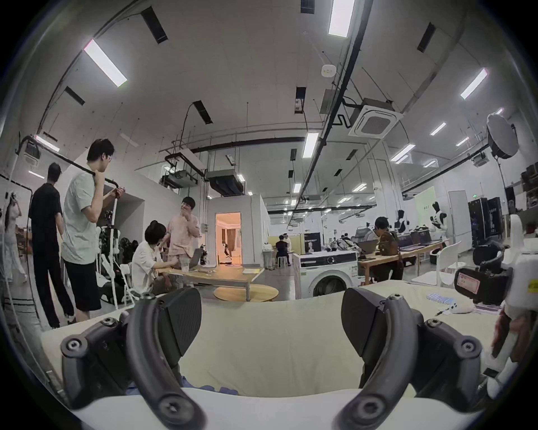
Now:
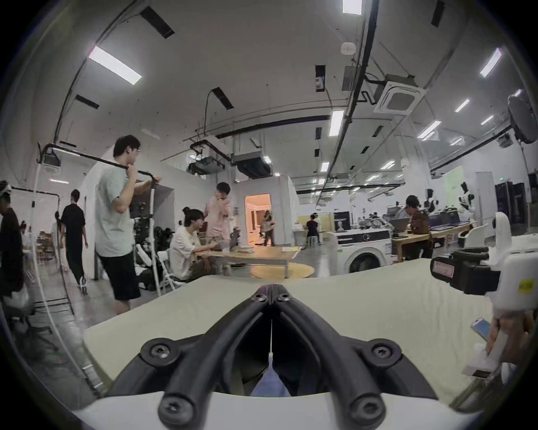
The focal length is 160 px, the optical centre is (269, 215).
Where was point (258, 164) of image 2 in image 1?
[231, 182]
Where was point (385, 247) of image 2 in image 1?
[351, 269]
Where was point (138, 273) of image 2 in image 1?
[100, 284]
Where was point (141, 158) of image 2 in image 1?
[115, 165]
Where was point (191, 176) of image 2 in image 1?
[164, 188]
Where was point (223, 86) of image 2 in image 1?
[204, 100]
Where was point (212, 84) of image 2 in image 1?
[195, 97]
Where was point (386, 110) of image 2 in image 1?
[361, 134]
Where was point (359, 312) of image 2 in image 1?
[315, 342]
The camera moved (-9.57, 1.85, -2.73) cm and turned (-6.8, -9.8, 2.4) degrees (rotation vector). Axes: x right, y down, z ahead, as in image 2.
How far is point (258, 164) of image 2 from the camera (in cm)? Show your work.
Match in image 1: (231, 182)
Lens distortion: small
With the camera's turn undone = (231, 182) rotated by (6.8, 9.8, -2.4) degrees = (257, 164)
Parallax in x = 257 - 258 = -1 px, too small to triangulate
Depth ≈ 568.3 cm
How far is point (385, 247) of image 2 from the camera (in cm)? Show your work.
Match in image 1: (351, 269)
Lens distortion: too large to triangulate
Depth ≈ 128.8 cm
